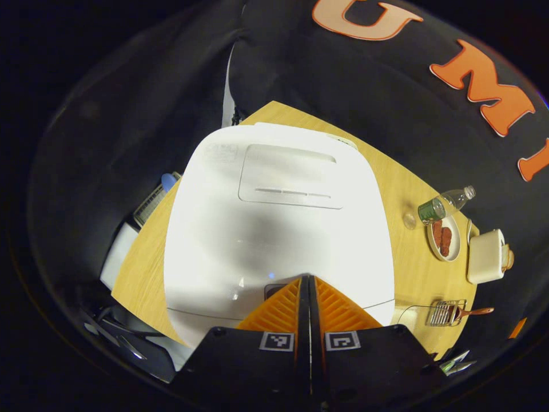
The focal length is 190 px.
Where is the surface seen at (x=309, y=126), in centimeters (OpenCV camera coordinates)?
(10.2, -29.0, 52.8)

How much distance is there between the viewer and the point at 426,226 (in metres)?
0.403

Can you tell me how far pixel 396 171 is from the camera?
486 mm

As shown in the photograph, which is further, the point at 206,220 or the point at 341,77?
the point at 341,77

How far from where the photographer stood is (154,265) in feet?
0.968

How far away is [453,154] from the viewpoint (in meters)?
0.369

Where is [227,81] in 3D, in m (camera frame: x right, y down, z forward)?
(-0.275, -0.713, 0.705)

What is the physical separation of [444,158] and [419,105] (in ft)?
0.780

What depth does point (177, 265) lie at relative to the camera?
0.414 feet

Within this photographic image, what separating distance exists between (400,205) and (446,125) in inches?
13.66

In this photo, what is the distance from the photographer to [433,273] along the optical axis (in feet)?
1.113

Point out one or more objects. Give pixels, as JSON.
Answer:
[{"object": "white rice cooker", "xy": [279, 229]}]

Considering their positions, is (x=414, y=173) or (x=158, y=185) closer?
(x=414, y=173)

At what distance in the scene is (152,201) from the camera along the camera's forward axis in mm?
1005

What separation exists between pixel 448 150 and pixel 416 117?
183 millimetres

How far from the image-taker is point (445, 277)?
334mm

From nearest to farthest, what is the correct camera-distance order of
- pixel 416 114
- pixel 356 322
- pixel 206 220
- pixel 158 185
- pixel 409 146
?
pixel 356 322
pixel 206 220
pixel 416 114
pixel 409 146
pixel 158 185

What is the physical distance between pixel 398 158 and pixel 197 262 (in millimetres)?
711
